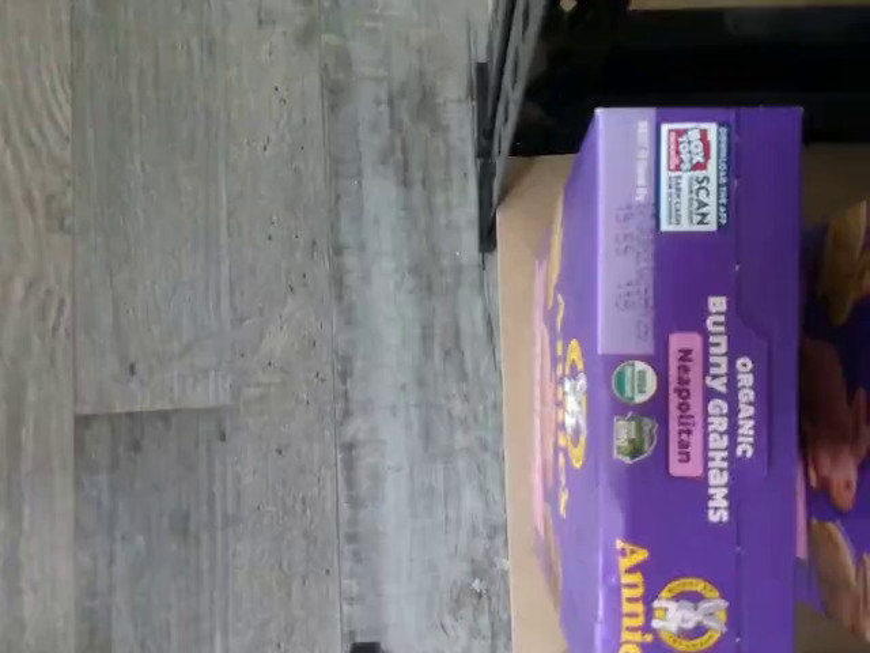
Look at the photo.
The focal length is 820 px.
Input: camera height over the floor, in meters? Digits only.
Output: 0.456
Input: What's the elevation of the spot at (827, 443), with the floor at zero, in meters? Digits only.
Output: 0.181
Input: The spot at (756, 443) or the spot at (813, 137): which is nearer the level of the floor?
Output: spot at (813, 137)
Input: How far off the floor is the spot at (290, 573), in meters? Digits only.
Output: 0.000
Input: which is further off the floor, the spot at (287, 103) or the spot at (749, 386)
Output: spot at (749, 386)
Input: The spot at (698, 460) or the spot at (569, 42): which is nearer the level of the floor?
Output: spot at (569, 42)
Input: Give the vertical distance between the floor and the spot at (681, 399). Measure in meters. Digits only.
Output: 0.275
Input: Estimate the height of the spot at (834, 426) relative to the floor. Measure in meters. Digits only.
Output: 0.188
